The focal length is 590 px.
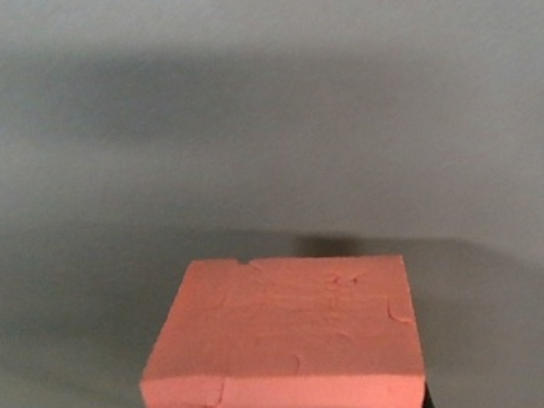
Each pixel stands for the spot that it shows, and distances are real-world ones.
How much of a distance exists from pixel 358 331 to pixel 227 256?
3.63 inches

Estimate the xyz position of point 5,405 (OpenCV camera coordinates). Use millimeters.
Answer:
(-114, 87, 268)

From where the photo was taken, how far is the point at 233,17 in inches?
7.58

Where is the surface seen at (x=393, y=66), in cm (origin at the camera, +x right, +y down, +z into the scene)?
(4.0, -4.5, 18.7)

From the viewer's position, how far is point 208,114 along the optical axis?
205 mm

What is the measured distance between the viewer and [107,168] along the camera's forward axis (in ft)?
0.720

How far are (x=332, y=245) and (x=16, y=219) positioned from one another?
123mm

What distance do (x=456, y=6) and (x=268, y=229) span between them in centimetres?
9.8

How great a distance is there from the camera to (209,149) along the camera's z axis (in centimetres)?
20.9

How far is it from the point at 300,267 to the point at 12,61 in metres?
0.132

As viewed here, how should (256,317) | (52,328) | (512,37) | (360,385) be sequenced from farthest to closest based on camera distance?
1. (52,328)
2. (512,37)
3. (256,317)
4. (360,385)

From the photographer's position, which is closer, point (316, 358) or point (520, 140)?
point (316, 358)

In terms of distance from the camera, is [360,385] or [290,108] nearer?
[360,385]

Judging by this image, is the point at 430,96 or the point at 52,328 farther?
the point at 52,328

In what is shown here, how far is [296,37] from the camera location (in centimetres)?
19.1

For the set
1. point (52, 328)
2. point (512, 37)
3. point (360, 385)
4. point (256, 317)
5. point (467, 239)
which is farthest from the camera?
point (52, 328)

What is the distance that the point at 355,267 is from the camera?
0.518 feet

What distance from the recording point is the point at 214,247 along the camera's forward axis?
21.9cm

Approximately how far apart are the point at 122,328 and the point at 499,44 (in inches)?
6.81

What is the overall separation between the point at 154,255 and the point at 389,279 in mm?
104

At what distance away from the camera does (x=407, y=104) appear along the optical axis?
0.620 ft

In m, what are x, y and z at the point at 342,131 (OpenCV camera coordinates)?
(0.024, -0.024, 0.198)

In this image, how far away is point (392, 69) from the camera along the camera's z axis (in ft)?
0.615
